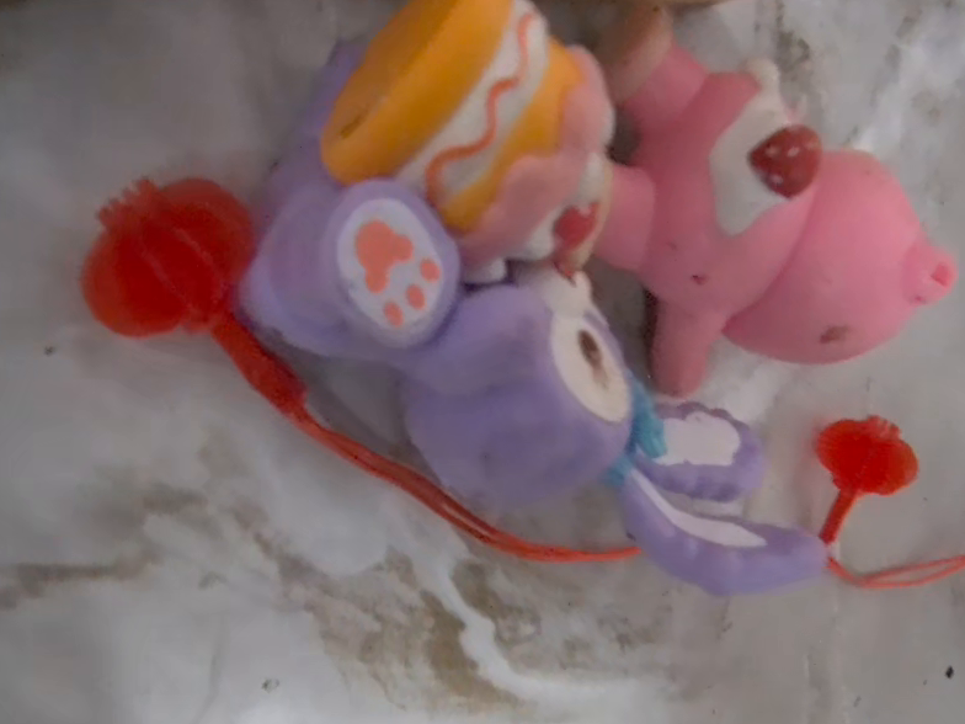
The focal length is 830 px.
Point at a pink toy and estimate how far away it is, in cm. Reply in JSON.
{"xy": [776, 245], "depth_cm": 12.2}
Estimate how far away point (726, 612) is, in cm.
18.1
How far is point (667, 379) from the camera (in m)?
0.146
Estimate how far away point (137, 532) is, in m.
0.109
